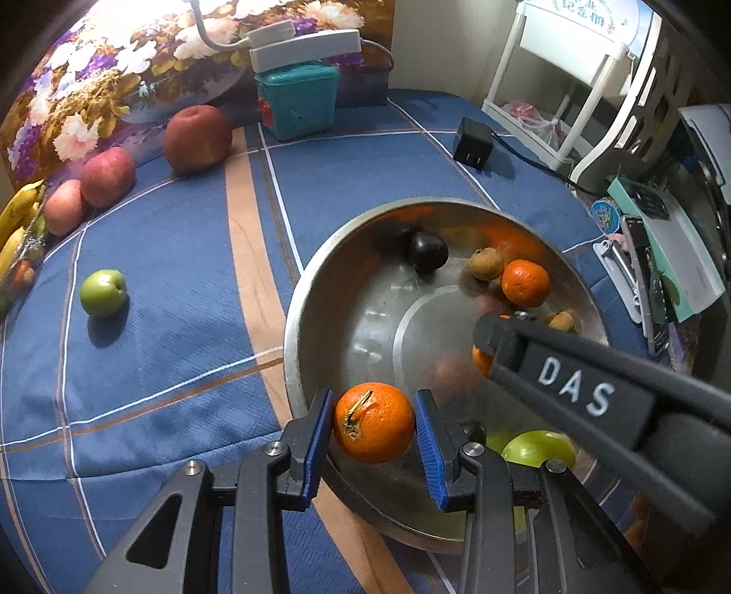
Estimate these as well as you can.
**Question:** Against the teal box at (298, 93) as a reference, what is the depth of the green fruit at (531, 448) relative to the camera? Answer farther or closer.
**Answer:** closer

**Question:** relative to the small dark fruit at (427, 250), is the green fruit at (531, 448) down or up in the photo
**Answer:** down

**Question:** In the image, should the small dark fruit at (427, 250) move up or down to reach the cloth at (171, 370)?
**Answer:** down

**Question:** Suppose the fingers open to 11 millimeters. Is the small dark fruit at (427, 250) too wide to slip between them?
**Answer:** yep

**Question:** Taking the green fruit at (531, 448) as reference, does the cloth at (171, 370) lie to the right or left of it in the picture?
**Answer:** left

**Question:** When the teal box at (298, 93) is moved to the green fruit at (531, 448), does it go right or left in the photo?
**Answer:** right

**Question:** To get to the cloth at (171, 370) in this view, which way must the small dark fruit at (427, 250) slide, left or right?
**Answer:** left

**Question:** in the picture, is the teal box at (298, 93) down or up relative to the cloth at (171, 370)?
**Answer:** up

